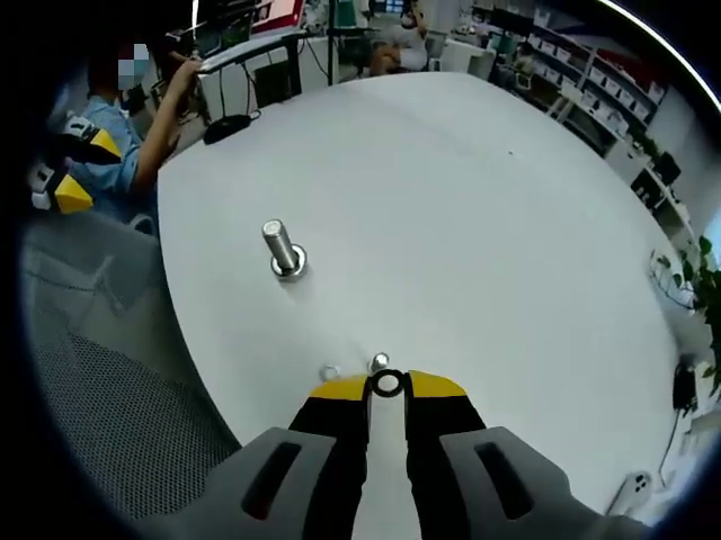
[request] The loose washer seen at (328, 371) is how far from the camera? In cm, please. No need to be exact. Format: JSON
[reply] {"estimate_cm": 19}
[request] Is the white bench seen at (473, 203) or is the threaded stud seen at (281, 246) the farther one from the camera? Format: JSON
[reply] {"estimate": "white bench"}
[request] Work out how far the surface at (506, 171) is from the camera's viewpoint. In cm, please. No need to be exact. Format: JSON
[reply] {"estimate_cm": 35}
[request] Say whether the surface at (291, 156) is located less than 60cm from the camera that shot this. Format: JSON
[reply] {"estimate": true}
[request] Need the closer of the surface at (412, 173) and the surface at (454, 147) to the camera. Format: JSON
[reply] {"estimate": "surface at (412, 173)"}
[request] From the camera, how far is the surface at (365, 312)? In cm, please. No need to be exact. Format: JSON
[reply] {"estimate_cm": 21}
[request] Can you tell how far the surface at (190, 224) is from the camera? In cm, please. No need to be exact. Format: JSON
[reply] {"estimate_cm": 25}
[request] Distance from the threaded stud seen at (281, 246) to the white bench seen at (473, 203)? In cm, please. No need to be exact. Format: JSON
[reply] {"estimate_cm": 25}
